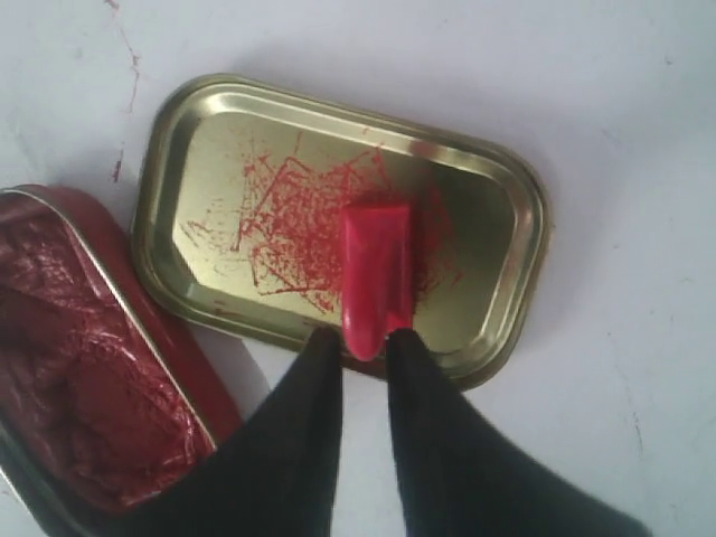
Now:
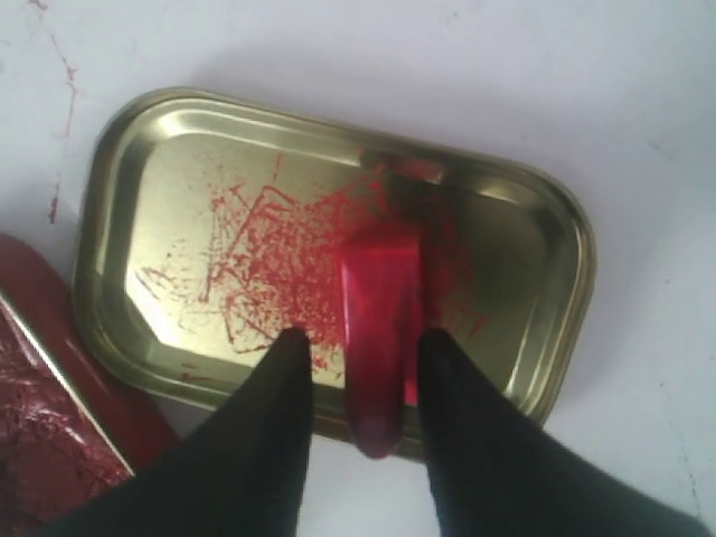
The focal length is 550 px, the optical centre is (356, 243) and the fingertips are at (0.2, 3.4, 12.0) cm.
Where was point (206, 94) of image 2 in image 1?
[243, 80]
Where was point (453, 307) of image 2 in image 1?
[438, 262]
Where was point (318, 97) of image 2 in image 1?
[333, 86]
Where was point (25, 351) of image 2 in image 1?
[91, 285]
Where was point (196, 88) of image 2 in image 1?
[235, 75]
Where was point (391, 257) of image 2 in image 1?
[386, 220]
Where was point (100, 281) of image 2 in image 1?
[152, 230]
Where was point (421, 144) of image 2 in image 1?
[414, 126]
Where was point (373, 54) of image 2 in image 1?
[378, 51]
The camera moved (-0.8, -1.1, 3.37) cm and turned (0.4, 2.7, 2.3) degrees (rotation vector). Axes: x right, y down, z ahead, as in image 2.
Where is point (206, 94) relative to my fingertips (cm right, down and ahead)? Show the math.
In image 1: (243, 80)
Lens distortion: small
Without the rotation = (243, 80) rotated by (-0.4, -2.7, -2.3) degrees = (210, 88)
Parallax in y = 88 - 94 = -6 px, too small to triangulate
Depth by eye ≈ 15.2 cm
Right of the camera = (x - centre x) * depth / focal length = (206 - 356) * 15.2 / 550 = -4.1 cm
Down from the camera = (y - centre y) * depth / focal length = (94 - 243) * 15.2 / 550 = -4.1 cm
From the fingertips = (right, down, depth) - fingertips = (-4.1, -4.1, 15.2) - (0.2, 3.4, 12.0) = (-4.3, -7.5, 3.2) cm
Between the fingers? no
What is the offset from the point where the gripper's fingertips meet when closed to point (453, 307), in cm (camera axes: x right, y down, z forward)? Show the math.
In image 1: (438, 262)
Lens distortion: small
Without the rotation = (438, 262) rotated by (-0.4, -2.7, -2.3) degrees = (412, 263)
Parallax in y = 263 - 307 = -44 px
Pixels from centre = 263 - 243 = 20 px
Depth = (focal length * move down - pixels from centre * move ahead) / parallax = (550 * (-1.1) - 20 * 3.37) / (-44) = (-605 - 67.4) / (-44) = -672.4 / (-44) = 15.3 cm
Right of the camera = (x - centre x) * depth / focal length = (453 - 356) * 15.3 / 550 = 2.7 cm
Down from the camera = (y - centre y) * depth / focal length = (307 - 243) * 15.3 / 550 = 1.8 cm
From the fingertips = (right, down, depth) - fingertips = (2.7, 1.8, 15.3) - (0.2, 3.4, 12.0) = (2.5, -1.6, 3.3) cm
Between the fingers? no
